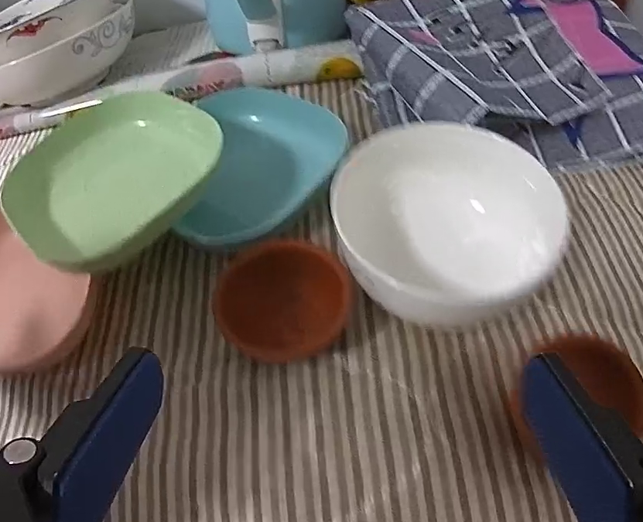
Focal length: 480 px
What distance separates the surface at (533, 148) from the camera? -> 32.3 cm
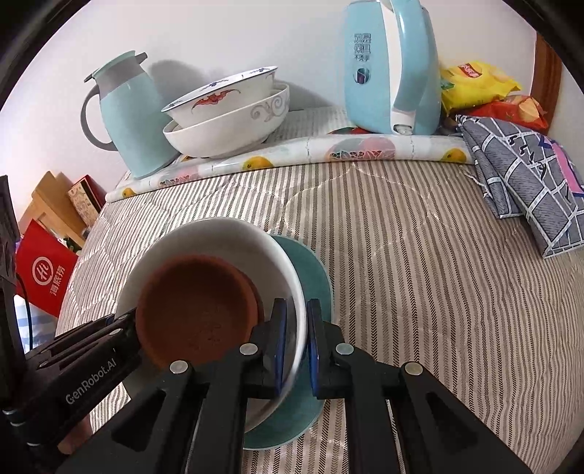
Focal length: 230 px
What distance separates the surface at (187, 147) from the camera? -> 24.7 cm
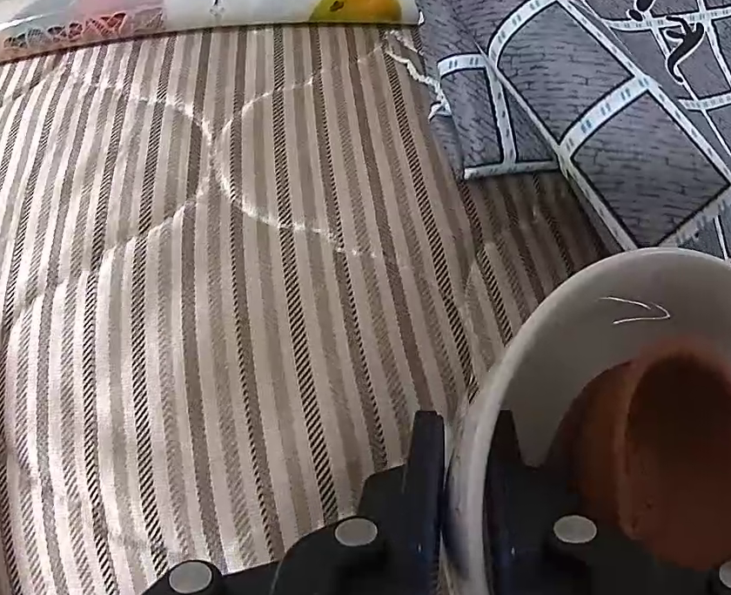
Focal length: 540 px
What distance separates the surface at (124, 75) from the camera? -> 19.4 cm
